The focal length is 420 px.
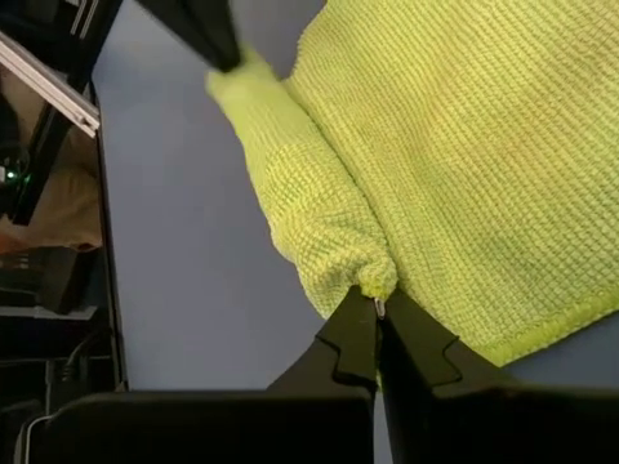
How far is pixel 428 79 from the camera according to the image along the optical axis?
0.138m

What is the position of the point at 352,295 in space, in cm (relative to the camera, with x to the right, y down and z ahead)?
(1.0, 1.5, 9.6)

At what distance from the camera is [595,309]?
0.100 metres

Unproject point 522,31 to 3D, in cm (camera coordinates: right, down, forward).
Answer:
(6.2, -5.8, 11.7)

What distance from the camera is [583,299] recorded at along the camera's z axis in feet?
0.334

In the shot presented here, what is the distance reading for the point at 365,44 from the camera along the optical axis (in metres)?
0.159

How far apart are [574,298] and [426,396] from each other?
66 mm

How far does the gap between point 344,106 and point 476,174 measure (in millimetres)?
59

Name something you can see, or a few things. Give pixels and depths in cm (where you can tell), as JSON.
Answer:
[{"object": "table", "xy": [185, 258]}, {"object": "towel", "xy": [521, 154], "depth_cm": 11.4}]

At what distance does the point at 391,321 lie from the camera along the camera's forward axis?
0.082 m

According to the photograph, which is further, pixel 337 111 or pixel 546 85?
pixel 337 111

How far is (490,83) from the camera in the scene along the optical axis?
12.2cm

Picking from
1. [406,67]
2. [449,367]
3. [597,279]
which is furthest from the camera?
[406,67]

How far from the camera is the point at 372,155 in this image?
0.144 metres

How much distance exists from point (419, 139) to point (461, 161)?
0.018m

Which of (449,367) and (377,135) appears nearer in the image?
(449,367)

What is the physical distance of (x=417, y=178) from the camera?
0.446 feet

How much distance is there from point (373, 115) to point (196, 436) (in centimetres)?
13.5
